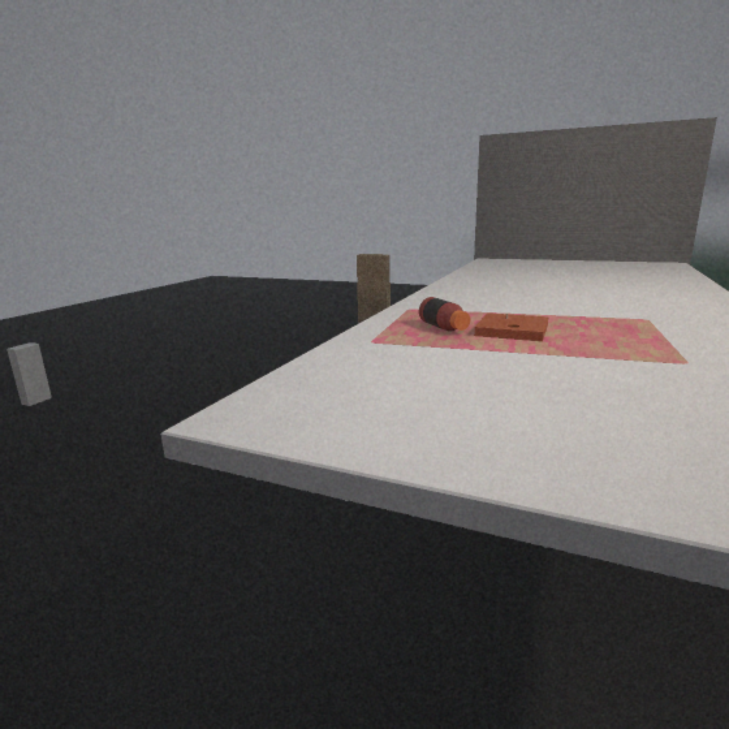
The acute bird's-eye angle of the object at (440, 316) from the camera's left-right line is 66°.
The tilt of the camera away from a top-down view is 72°.
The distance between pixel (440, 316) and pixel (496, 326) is 3 inches.
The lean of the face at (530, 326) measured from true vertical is 88°.
